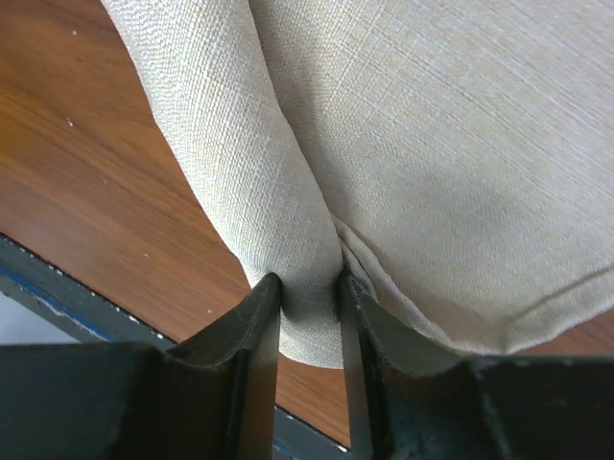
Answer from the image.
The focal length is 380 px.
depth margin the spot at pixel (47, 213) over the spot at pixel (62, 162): 0.042 metres
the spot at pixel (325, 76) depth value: 0.108 metres
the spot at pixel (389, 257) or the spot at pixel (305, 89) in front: The spot at pixel (305, 89)
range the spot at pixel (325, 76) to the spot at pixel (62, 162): 0.158 metres
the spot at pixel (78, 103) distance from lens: 0.159 metres
